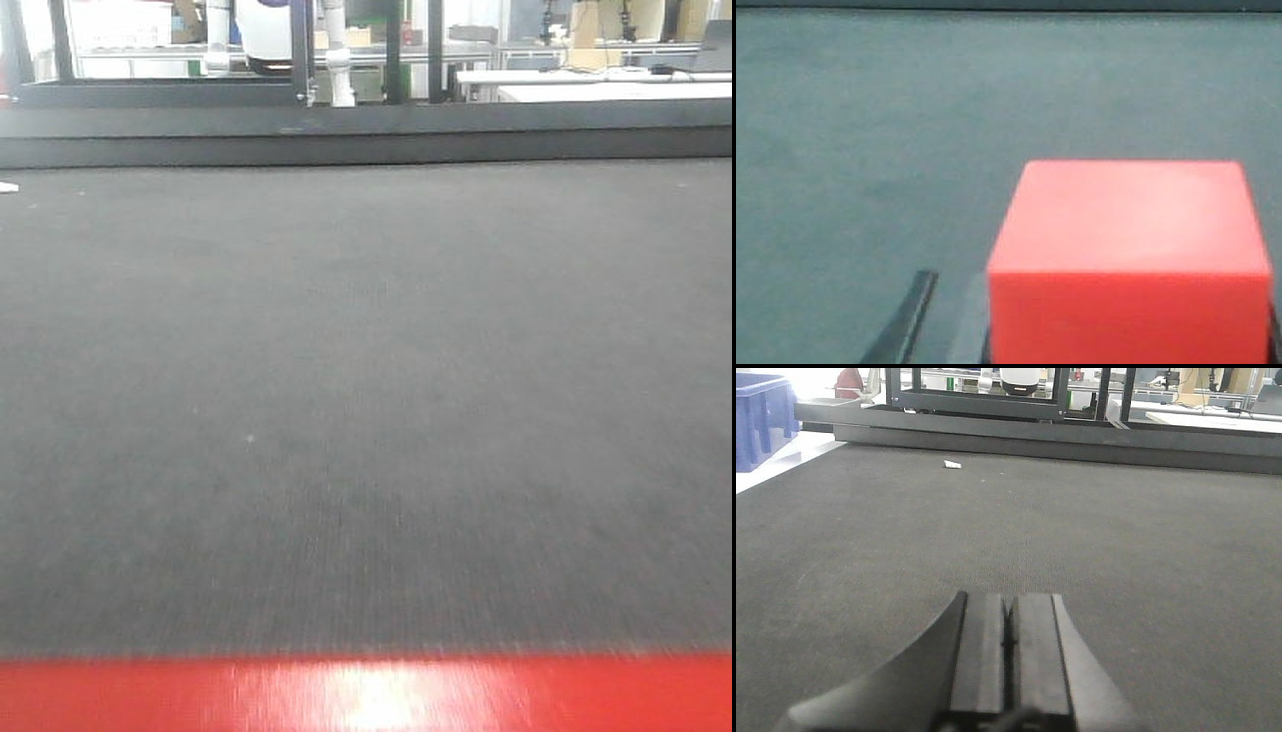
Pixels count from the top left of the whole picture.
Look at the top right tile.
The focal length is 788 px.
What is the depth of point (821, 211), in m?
0.610
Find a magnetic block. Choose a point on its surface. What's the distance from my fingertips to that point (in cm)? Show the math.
Where the fingertips would meet: at (1120, 303), depth ~ 12.0 cm
Magnetic block: at (1129, 347), depth ~ 9.5 cm
Ahead = object depth - fingertip depth = 9.5 - 12.0 = -2.5 cm
Right of the fingertips ~ 0.1 cm
Down from the fingertips ~ -0.1 cm
Total distance = sqrt(ahead**2 + right**2 + down**2) = sqrt((-2.5)**2 + 0.1**2 + (-0.1)**2) = 2.5 cm
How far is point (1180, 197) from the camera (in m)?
0.109
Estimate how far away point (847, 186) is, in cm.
64.4
